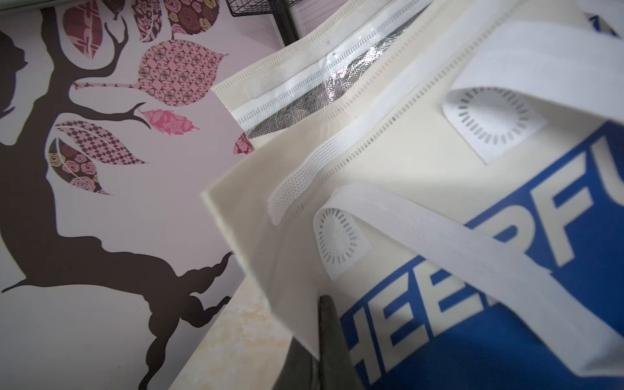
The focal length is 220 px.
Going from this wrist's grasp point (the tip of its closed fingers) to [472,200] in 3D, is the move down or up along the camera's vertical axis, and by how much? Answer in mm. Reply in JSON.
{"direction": "up", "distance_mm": 46}

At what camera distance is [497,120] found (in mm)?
79

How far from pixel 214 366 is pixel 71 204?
10.87 inches

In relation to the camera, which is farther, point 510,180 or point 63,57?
point 63,57

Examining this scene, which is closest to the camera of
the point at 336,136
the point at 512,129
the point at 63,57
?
the point at 512,129

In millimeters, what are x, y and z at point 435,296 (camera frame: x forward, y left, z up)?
(88, -49, -41)

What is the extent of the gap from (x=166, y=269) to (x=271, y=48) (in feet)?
1.643

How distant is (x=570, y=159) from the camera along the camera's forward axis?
0.229 ft

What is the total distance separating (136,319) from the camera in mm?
327

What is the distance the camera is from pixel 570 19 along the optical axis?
66 mm

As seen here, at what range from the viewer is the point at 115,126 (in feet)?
1.003

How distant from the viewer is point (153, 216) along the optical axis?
344 mm

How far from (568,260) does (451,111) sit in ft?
0.196

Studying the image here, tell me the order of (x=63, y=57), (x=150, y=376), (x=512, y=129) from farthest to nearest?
(x=150, y=376), (x=63, y=57), (x=512, y=129)

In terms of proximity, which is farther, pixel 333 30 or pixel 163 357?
pixel 163 357

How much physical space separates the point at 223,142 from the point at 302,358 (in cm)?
43.9

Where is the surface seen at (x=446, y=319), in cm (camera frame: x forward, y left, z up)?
(8.4, -5.1, -4.8)

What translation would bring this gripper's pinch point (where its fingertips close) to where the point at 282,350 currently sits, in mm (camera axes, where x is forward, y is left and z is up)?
(198, 43, -155)

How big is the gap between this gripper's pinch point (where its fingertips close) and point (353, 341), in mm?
21

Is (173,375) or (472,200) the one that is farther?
(173,375)

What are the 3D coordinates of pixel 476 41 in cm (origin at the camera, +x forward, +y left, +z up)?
(8.3, -6.2, 5.2)

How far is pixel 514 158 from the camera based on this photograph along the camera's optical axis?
78mm

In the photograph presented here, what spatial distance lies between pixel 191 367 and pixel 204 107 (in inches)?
15.98

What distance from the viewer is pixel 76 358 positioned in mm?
277

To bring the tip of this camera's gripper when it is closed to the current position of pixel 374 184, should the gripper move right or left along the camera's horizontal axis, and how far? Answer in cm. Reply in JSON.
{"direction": "right", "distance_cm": 2.8}

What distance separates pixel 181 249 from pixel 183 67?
297 millimetres

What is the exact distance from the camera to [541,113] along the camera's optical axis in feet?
0.233
